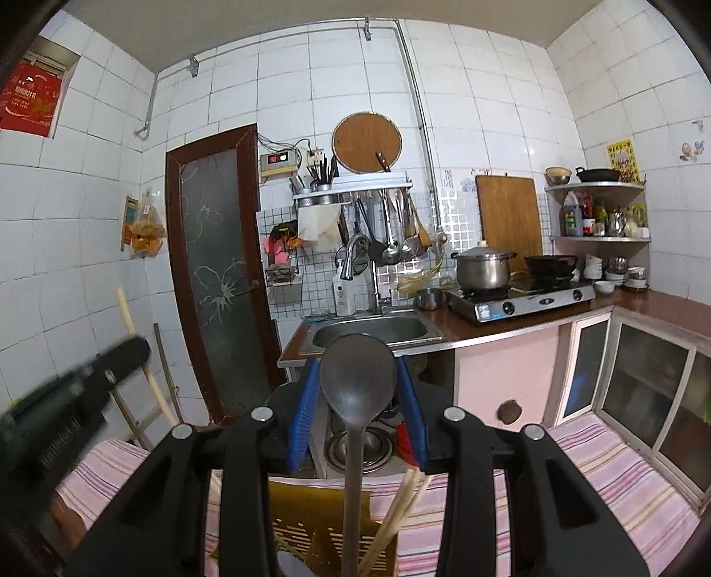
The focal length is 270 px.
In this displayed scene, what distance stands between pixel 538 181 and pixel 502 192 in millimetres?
343

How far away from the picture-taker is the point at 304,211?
1228 millimetres

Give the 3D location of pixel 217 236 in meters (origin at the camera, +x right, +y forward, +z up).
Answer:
(-0.800, 1.409, 0.316)

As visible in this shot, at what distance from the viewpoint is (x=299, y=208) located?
4.060ft

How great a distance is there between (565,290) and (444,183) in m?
0.836

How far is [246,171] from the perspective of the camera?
1333 mm

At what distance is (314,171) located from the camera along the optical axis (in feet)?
4.269

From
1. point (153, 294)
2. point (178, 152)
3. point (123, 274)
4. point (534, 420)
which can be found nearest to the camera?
point (534, 420)

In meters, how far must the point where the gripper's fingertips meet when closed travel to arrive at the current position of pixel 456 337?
0.865

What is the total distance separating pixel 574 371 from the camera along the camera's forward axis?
37.09 inches

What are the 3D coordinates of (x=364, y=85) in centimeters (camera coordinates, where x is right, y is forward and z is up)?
(4.8, 126.2, 120.1)

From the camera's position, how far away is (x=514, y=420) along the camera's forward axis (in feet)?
3.306

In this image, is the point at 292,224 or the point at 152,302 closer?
the point at 292,224

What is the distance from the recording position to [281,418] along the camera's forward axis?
78 mm

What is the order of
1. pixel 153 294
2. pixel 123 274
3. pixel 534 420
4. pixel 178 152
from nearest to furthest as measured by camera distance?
pixel 534 420 < pixel 123 274 < pixel 178 152 < pixel 153 294

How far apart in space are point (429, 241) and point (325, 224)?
0.527 m

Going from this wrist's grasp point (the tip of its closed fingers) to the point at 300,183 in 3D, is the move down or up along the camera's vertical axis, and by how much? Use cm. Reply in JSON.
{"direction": "up", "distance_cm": 59.4}

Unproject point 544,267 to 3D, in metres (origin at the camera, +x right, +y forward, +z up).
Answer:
(0.907, 1.092, 0.117)

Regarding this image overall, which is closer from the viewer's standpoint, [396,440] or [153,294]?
[396,440]

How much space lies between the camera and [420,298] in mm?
1369

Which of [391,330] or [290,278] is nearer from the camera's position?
[391,330]

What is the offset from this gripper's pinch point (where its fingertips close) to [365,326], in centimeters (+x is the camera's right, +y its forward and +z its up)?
(3.6, 104.8, -11.5)

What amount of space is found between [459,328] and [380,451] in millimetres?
645

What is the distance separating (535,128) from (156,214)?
2.519 meters

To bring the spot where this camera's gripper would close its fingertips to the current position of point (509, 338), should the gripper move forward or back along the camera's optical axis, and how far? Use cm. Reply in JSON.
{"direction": "forward", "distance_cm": 81.1}

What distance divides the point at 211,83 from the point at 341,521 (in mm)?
2108

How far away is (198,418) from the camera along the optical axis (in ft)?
5.205
